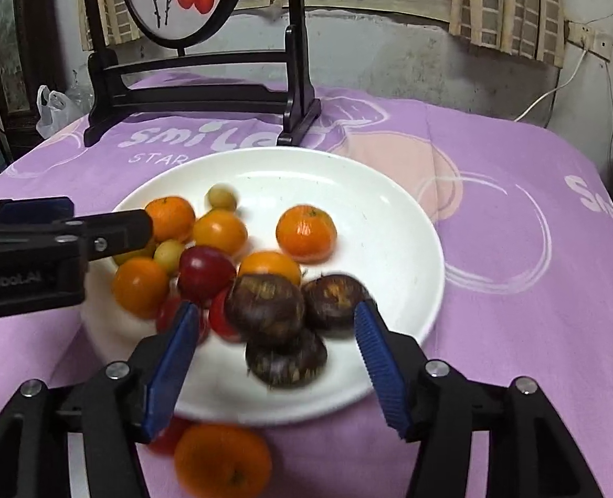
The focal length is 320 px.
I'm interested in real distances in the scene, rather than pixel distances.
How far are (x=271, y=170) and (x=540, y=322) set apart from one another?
0.268 m

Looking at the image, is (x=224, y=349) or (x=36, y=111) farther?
(x=36, y=111)

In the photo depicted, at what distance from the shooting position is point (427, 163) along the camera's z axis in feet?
1.024

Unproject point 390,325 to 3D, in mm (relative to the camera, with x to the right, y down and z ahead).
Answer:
(52, 47, 191)

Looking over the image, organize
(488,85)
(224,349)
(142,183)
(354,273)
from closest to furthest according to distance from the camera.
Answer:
(224,349) → (354,273) → (142,183) → (488,85)

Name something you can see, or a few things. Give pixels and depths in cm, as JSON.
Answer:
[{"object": "white plate", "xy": [389, 228], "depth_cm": 24.8}, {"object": "red fruit", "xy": [168, 438], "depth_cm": 12.9}]

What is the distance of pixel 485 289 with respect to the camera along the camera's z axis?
8.29 inches

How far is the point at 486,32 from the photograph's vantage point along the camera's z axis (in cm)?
51.9

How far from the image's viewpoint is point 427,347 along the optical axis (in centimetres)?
18.6

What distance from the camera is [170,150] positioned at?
35.3 centimetres

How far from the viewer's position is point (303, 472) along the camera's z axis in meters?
0.138

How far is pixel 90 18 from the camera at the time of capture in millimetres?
324

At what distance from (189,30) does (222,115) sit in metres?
0.140

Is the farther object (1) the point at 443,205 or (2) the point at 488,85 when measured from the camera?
(2) the point at 488,85

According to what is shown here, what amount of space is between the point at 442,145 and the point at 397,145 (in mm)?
58

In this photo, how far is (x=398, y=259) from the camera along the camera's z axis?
230 mm

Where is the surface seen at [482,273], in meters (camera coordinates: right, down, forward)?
(0.135, 0.020, 0.220)

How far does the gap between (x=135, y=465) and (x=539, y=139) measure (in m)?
0.538
